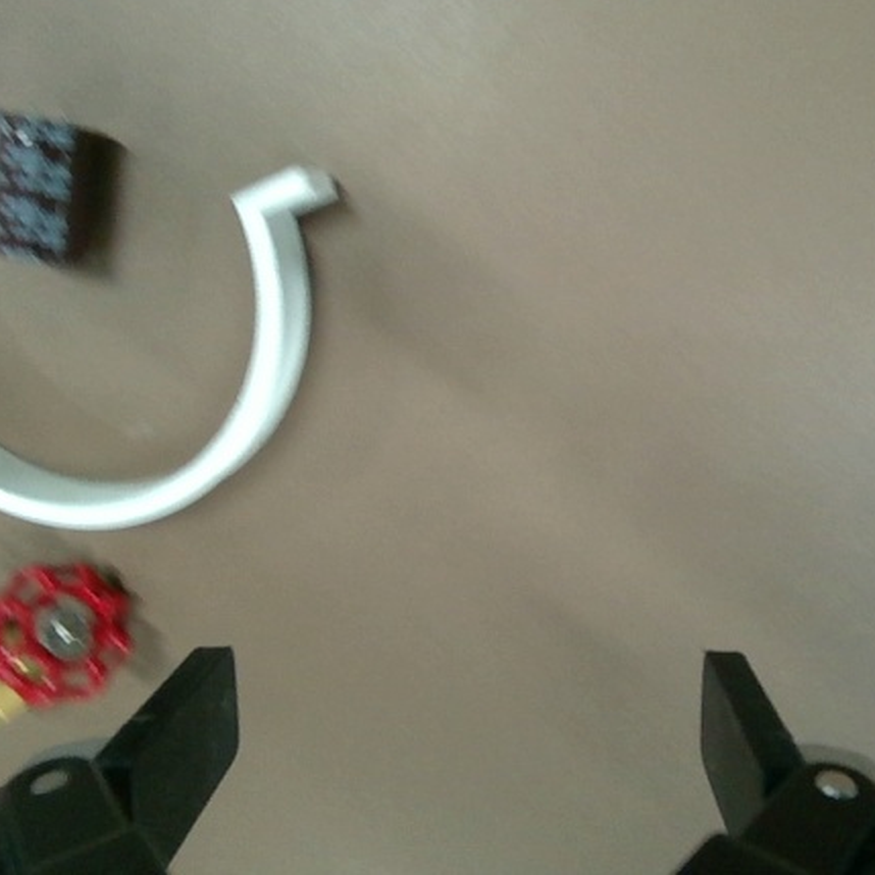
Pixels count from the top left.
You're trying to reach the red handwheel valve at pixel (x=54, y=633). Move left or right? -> Left.
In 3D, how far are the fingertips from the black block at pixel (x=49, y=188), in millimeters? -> 212 mm.
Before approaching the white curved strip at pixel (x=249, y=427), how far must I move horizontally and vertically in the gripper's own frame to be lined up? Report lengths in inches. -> Left by 3.2 in; up by 1.7 in.
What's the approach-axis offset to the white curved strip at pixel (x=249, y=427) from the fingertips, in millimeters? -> 106 mm.
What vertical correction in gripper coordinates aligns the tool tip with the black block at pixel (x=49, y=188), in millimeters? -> Up by 121 mm.
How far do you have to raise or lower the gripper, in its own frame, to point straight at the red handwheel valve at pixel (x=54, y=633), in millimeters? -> Down by 33 mm.
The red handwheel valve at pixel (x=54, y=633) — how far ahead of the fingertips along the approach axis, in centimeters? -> 11.3 cm.
